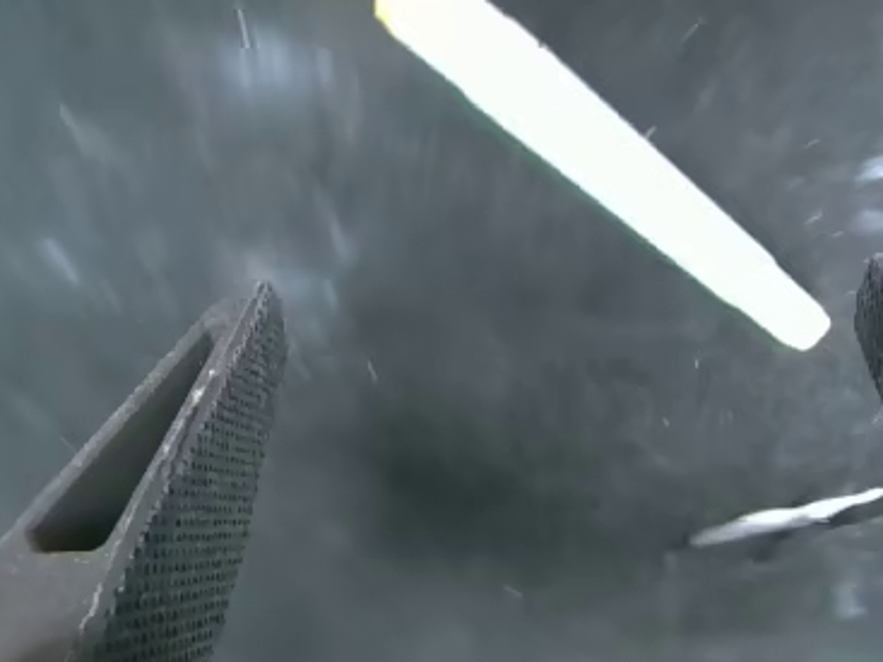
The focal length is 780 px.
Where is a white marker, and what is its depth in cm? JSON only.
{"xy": [470, 42], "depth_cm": 17.5}
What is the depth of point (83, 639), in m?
0.066
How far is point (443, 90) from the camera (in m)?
0.188
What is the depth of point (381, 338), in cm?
20.8
